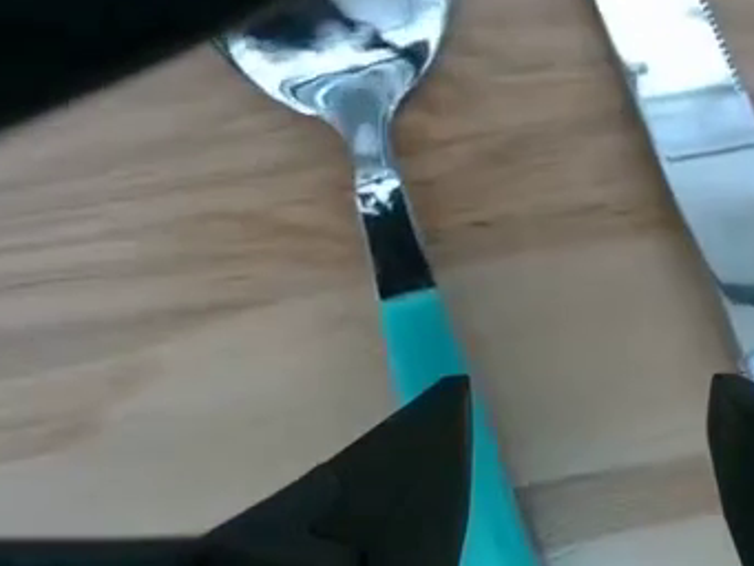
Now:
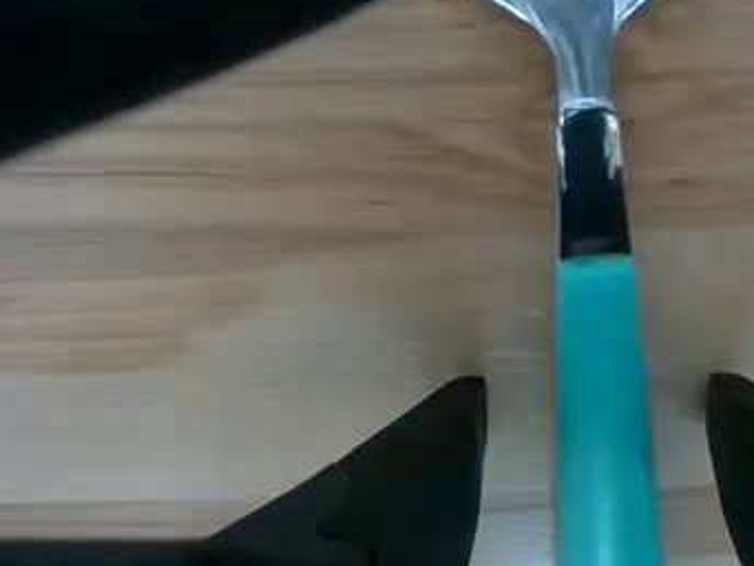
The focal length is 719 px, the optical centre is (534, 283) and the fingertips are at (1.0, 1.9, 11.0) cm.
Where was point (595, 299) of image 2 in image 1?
[413, 327]
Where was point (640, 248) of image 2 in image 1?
[446, 282]
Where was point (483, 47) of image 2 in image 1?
[295, 143]
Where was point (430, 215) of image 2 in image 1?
[280, 283]
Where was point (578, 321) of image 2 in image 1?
[402, 347]
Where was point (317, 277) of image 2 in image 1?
[198, 347]
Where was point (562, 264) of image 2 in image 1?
[383, 303]
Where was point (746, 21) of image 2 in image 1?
[501, 90]
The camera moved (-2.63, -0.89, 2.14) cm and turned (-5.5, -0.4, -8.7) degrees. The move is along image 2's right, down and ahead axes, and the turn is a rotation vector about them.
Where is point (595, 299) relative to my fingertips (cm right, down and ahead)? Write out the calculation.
Same point in image 1: (413, 327)
Lens distortion: small
Without the rotation = (413, 327) rotated by (5.5, 0.4, 8.7) degrees = (418, 240)
Shift in x = 418 − 595 = -177 px
Pixels from centre = 418 − 534 = -116 px
Depth = (focal length × move right − pixels from centre × move ahead) / shift = (719 × (-2.63) − (-116) × 2.14) / (-177) = (-1890.97 − (-248.24)) / (-177) = -1642.73 / (-177) = 9.3 cm
Right of the camera = (x − centre x) × depth / focal length = (595 − 534) × 9.3 / 719 = 0.8 cm
Down from the camera = (y − centre y) × depth / focal length = (299 − 283) × 9.3 / 719 = 0.2 cm
Offset = (right, down, depth) − fingertips = (0.8, 0.2, 9.3) − (1.0, 1.9, 11.0) = (-0.2, -1.7, -1.7) cm
If I closed now, would that point be between the fingertips? no
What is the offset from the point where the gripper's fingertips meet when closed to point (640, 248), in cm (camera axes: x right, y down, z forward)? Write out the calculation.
Same point in image 1: (446, 282)
Lens distortion: small
Without the rotation = (446, 282) rotated by (5.5, 0.4, 8.7) degrees = (457, 200)
Shift in x = 457 − 640 = -183 px
Pixels from centre = 457 − 534 = -77 px
Depth = (focal length × move right − pixels from centre × move ahead) / shift = (719 × (-2.63) − (-77) × 2.14) / (-183) = (-1890.97 − (-164.78)) / (-183) = -1726.19 / (-183) = 9.4 cm
Right of the camera = (x − centre x) × depth / focal length = (640 − 534) × 9.4 / 719 = 1.4 cm
Down from the camera = (y − centre y) × depth / focal length = (248 − 283) × 9.4 / 719 = -0.5 cm
Offset = (right, down, depth) − fingertips = (1.4, -0.5, 9.4) − (1.0, 1.9, 11.0) = (0.4, -2.4, -1.6) cm
If I closed now, would that point be between the fingertips? no
